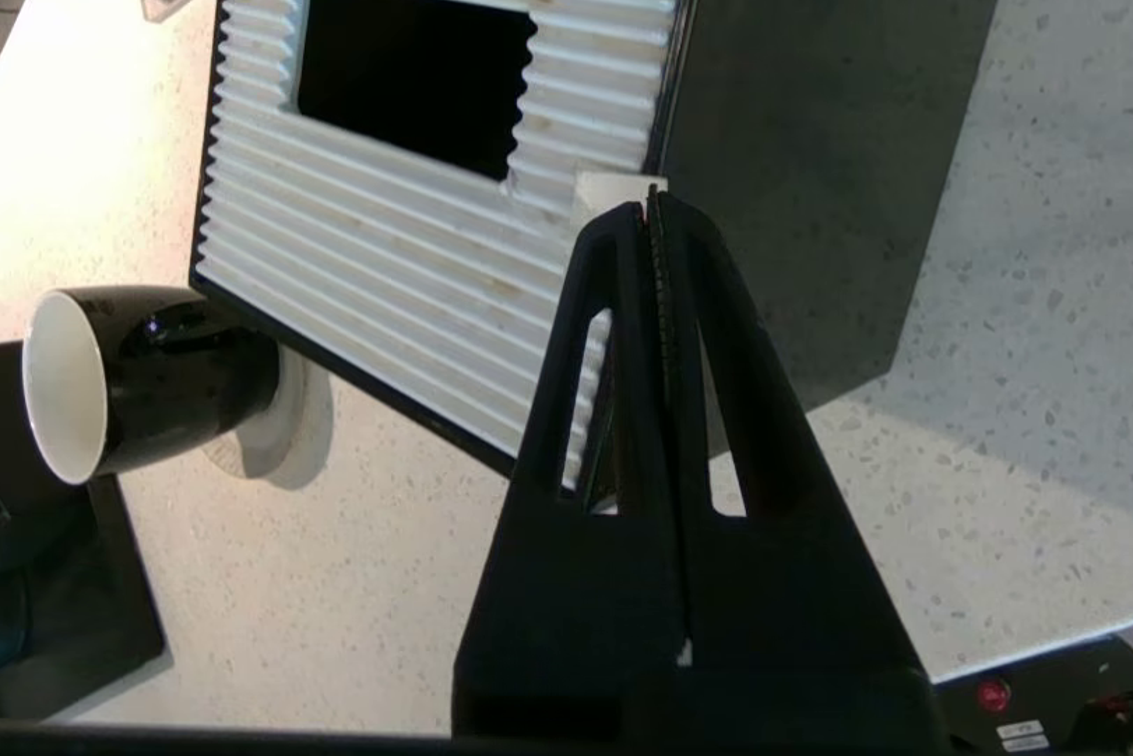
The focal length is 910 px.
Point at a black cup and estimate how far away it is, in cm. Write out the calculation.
Position in the image: (151, 373)
Endpoints: (124, 286), (173, 454)
Size in pixels = sqrt((173 - 124)**2 + (454 - 286)**2) = 175 px
Real size ~ 8.2 cm
Distance from the camera = focal length * real size / size in pixels = 910 * 8.2 / 175 = 42.6 cm
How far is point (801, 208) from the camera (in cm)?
18.6
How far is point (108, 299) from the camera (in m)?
0.41
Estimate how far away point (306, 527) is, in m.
0.47
